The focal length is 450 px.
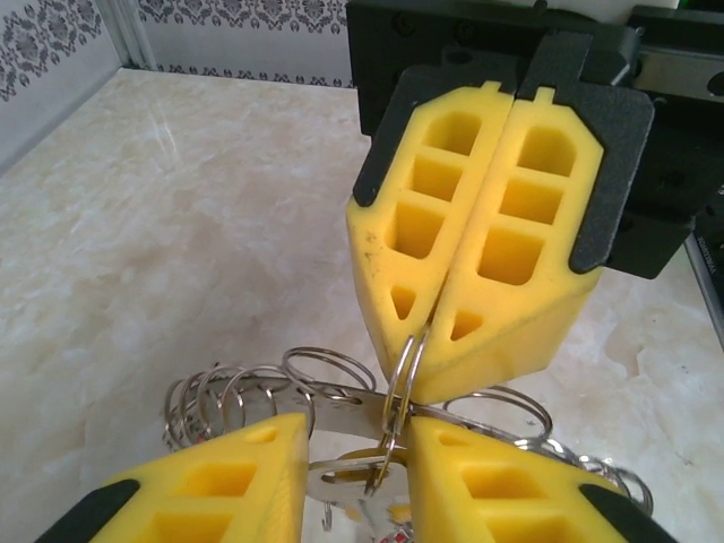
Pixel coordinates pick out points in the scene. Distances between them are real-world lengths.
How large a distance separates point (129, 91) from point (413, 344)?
668 mm

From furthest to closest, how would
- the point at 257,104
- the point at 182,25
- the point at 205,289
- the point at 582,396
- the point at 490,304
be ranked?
1. the point at 182,25
2. the point at 257,104
3. the point at 205,289
4. the point at 582,396
5. the point at 490,304

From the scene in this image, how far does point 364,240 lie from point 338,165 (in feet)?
1.364

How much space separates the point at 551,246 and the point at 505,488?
1.68 inches

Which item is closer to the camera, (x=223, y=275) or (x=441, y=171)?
(x=441, y=171)

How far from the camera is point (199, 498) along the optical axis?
0.199 feet

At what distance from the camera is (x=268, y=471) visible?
0.223ft

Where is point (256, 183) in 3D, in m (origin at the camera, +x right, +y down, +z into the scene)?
(-0.104, -0.097, 0.471)

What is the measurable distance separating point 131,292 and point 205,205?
0.386ft

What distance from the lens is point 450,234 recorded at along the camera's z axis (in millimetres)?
86

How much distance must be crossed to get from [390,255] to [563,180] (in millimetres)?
36

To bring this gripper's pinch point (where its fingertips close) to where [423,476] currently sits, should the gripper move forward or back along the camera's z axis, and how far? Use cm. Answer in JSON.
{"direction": "back", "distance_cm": 1.8}

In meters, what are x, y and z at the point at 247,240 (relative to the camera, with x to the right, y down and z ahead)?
(-0.100, -0.033, 0.418)

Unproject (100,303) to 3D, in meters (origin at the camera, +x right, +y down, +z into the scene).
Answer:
(-0.214, 0.024, 0.372)

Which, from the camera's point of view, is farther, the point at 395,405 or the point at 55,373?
the point at 55,373

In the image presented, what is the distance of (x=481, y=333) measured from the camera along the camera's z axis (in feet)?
0.260

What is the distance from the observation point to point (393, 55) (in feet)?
0.390

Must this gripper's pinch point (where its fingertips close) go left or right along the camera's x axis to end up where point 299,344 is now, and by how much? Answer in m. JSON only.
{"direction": "left", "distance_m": 0.043}

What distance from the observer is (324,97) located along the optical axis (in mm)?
583

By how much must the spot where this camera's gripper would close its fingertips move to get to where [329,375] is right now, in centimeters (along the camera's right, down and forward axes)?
(-1.9, 3.9, 23.3)

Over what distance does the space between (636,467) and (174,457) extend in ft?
1.018

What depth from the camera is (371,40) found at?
11.8cm

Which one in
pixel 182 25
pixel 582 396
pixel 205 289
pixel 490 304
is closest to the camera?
pixel 490 304

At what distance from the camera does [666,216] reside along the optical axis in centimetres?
12.2

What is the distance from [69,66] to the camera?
602mm

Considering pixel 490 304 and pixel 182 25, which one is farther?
pixel 182 25

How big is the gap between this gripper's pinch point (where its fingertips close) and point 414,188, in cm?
5.5
